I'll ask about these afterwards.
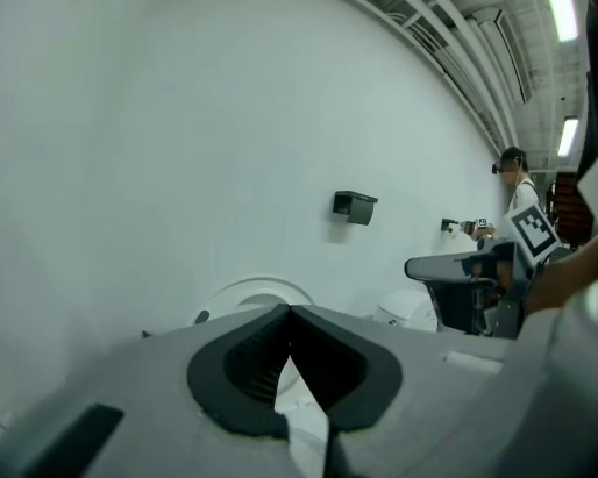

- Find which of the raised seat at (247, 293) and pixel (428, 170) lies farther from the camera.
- Pixel (428, 170)
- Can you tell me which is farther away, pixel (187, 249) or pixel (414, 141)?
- Pixel (414, 141)
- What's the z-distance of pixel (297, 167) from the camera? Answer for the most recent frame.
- Approximately 70 cm
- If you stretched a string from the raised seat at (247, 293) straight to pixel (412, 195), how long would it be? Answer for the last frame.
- Approximately 115 cm
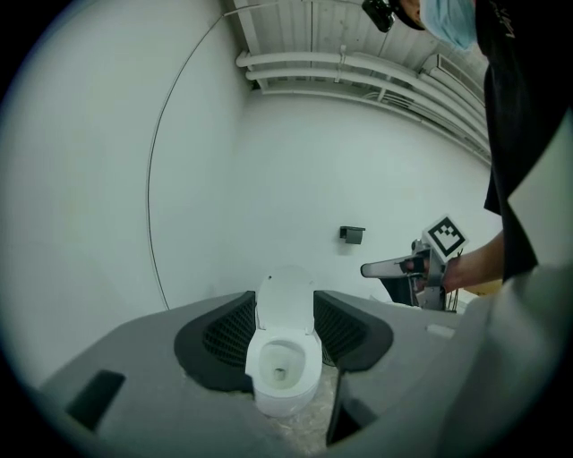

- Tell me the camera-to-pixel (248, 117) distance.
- Approximately 122 cm
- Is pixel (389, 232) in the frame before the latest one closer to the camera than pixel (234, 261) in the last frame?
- Yes
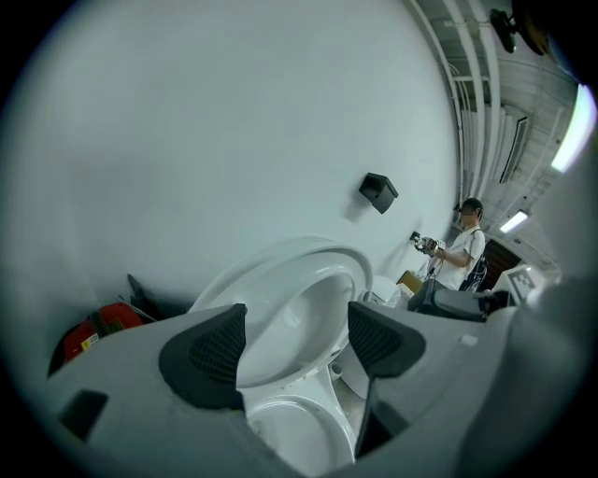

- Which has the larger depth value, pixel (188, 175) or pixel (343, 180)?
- Pixel (343, 180)
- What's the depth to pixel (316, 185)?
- Approximately 51 cm
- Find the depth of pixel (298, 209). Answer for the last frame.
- Approximately 52 cm
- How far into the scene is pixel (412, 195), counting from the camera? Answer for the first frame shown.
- Approximately 104 cm
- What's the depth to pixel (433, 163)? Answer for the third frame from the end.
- Approximately 110 cm
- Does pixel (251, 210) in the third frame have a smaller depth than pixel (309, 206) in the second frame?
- Yes
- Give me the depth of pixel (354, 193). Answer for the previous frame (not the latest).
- Approximately 110 cm
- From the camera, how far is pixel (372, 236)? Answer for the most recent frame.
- Approximately 86 cm
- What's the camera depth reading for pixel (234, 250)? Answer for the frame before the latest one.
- Approximately 117 cm
